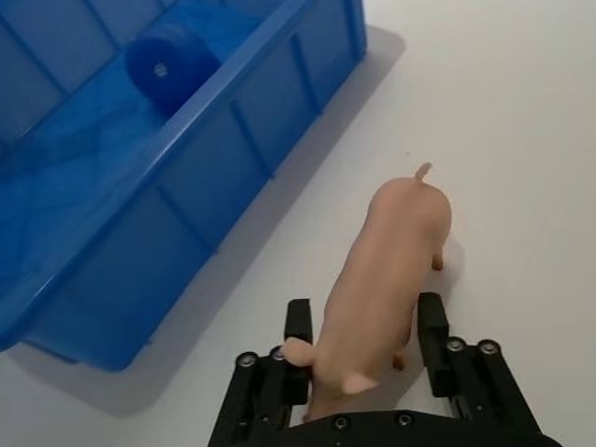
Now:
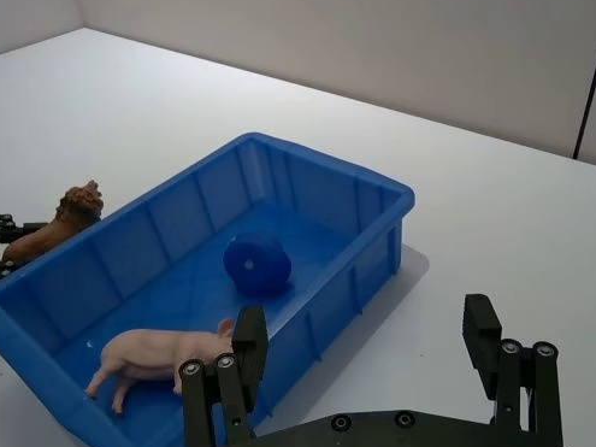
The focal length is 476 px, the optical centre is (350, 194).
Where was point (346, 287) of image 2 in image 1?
[291, 73]
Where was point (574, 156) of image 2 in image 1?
out of view
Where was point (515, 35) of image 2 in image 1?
out of view
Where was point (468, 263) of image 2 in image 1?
[456, 35]
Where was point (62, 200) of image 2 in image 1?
out of view
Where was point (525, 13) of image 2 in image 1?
out of view
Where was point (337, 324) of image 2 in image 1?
[290, 129]
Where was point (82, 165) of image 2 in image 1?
out of view
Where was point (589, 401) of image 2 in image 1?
out of view
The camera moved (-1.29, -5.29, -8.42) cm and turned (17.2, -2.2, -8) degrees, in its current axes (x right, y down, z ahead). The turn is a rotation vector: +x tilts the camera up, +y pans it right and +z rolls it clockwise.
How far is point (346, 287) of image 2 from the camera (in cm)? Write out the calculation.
Match in image 1: (291, 73)
Lens distortion: small
With the camera's turn undone = (291, 73) rotated by (-17.2, 2.2, 8) degrees = (318, 213)
Disparity in y = 213 - 287 = -74 px
Pixels from centre = 213 - 194 = 19 px
Depth = (focal length * move down - pixels from centre * move ahead) / disparity = (476 * (-5.29) - 19 * (-8.42)) / (-74) = (-2518.04 - (-159.98)) / (-74) = -2358.06 / (-74) = 31.9 cm
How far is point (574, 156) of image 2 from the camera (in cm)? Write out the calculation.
Match in image 1: out of view, so can't triangulate
Depth ~ 50.0 cm
